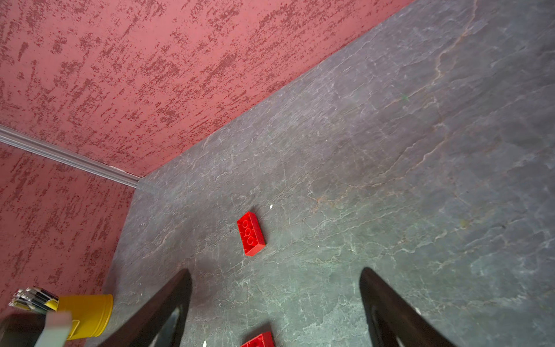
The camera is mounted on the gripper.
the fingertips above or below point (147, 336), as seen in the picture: Above
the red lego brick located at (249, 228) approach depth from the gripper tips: 20 centimetres
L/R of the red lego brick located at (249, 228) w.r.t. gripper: Left
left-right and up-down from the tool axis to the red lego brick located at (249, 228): Left: 5 centimetres, then down: 15 centimetres
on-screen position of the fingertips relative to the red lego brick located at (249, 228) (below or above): Below
